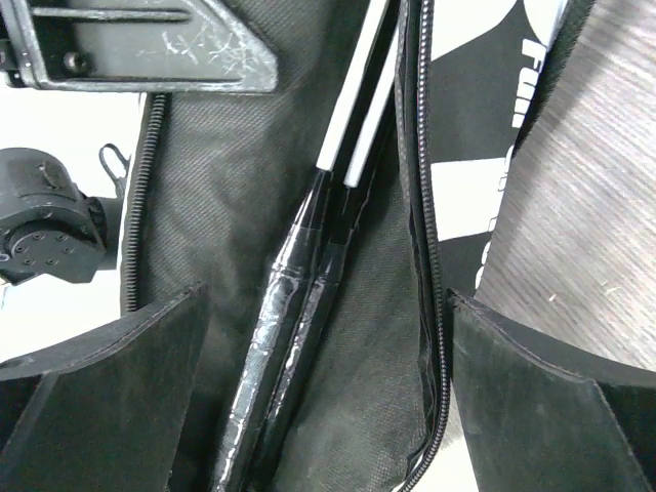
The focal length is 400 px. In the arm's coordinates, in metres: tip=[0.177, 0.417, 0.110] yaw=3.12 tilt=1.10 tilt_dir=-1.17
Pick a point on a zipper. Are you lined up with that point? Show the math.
Zipper: at (156, 110)
Where the gripper would land, going straight down: (379, 291)
Gap right in the image ≈ -0.042 m
Gap up in the image ≈ 0.066 m
Image right, in the arm's axes = (cos(yaw), sin(yaw)) = (cos(3.12), sin(3.12)) = (-1.000, 0.022)
Image up, in the arm's axes = (-sin(yaw), cos(yaw)) = (-0.022, -1.000)
Move = gap right * image right + gap up * image up = -0.042 * (-1.000, 0.022) + 0.066 * (-0.022, -1.000) = (0.041, -0.067) m
Goal = tip + move = (0.177, 0.417) + (0.041, -0.067) = (0.218, 0.350) m
Length of the move = sqrt(0.041^2 + (-0.067)^2) = 0.079 m
Lined up (within 0.02 m)? 0.079 >= 0.02, so no
